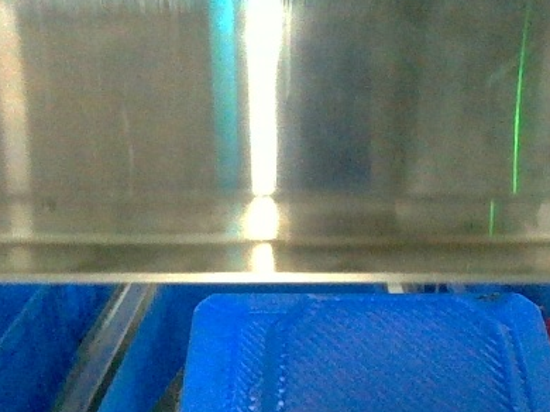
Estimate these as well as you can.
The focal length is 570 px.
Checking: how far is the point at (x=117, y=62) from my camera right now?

~19.2 cm

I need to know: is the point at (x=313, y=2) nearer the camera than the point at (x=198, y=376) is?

no

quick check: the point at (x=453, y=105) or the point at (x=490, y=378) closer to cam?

the point at (x=490, y=378)

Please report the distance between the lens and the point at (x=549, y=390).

~6.7 cm

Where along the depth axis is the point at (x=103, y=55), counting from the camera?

~19.1 cm

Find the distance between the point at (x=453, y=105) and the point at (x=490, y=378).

~11.7 cm

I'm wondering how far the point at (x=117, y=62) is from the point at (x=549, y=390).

~16.7 cm

